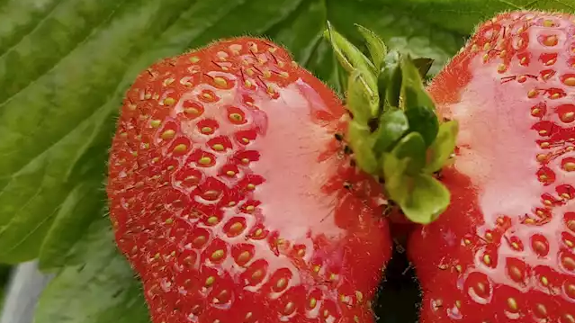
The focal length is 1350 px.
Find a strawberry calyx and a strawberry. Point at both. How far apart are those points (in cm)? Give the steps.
Strawberry calyx: at (395, 125), depth ≈ 13.8 cm
Strawberry: at (543, 209), depth ≈ 14.2 cm
Gap in the image plane ≈ 1.8 cm
Depth gap = 14.2 - 13.8 = 0.4 cm
Distance = √(gap in the image plane² + depth gap²) = √(1.8² + 0.4²) = 1.8 cm
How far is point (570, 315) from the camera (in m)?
0.14
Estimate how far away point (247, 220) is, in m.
0.14
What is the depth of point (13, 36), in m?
0.16
